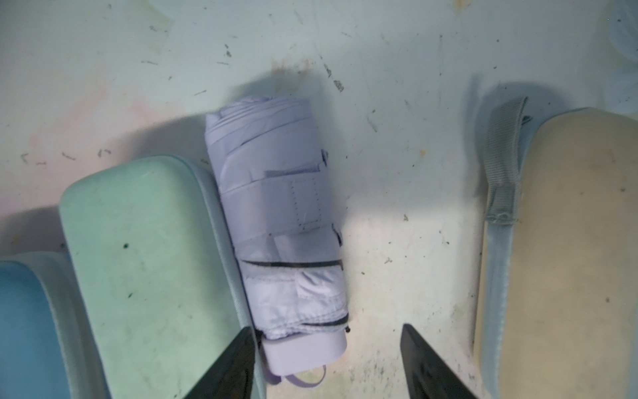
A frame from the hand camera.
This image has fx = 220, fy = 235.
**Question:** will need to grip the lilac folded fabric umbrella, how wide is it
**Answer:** Roughly 6.1 cm.

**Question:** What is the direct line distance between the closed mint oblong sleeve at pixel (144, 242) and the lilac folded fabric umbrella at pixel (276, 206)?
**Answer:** Roughly 7.1 cm.

